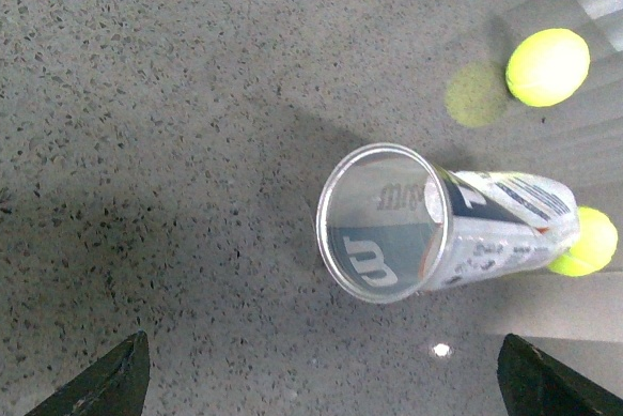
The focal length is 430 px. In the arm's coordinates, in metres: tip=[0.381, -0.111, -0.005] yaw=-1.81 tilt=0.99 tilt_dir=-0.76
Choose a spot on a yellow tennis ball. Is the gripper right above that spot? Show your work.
Yellow tennis ball: pixel (548, 67)
Where the gripper would land: (164, 362)
Offset right in the image: about 0.308 m
Offset up in the image: about 0.269 m
Image right, in the arm's axes = (cos(yaw), sin(yaw)) = (cos(-1.81), sin(-1.81)) = (-0.237, -0.972)
Image up, in the arm's axes = (-sin(yaw), cos(yaw)) = (0.972, -0.237)
Move = offset right * image right + offset up * image up = 0.308 * (-0.237, -0.972) + 0.269 * (0.972, -0.237) = (0.188, -0.363) m
Goal = tip + move = (0.381, -0.111) + (0.188, -0.363) = (0.569, -0.474) m
Length of the move = sqrt(0.188^2 + (-0.363)^2) = 0.409 m
Lined up (within 0.02 m)? 0.409 >= 0.02, so no
